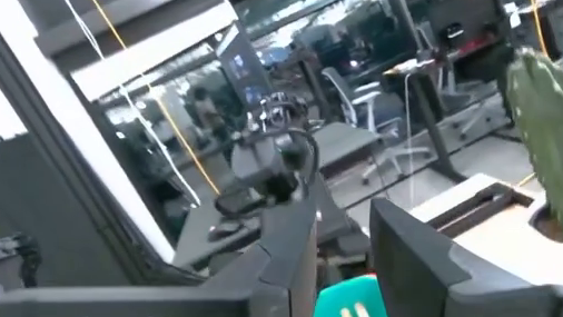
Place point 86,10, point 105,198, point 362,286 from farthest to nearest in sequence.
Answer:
point 86,10 → point 105,198 → point 362,286

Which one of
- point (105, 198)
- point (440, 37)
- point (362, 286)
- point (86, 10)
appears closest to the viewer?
point (362, 286)

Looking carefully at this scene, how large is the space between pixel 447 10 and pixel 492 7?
0.293 m

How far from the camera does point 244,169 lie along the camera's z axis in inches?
17.70

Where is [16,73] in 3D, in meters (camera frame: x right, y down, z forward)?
(-0.421, -0.135, 0.606)

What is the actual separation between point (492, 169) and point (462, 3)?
3.954 ft

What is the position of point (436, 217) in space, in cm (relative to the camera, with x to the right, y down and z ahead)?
(35.4, 13.4, 79.6)

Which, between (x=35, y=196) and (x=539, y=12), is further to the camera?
(x=35, y=196)

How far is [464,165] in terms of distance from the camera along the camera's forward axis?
278.6 centimetres

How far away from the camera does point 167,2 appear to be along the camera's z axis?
136.25 inches

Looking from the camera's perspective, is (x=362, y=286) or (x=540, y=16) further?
(x=540, y=16)

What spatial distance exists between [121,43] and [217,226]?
9.448 ft

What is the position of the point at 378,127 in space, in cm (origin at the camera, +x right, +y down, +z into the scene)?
(89.2, -28.4, 322.6)

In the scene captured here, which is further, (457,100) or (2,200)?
(457,100)

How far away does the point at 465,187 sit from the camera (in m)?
0.851

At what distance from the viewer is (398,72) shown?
258.2 centimetres

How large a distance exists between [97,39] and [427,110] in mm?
3019

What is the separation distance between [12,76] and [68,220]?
2751 mm

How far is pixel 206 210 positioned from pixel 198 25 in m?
2.541

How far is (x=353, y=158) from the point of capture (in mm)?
1157

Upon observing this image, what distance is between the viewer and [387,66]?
371.4cm

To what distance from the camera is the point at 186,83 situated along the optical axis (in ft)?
11.862

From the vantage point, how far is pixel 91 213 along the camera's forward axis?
2.152 ft
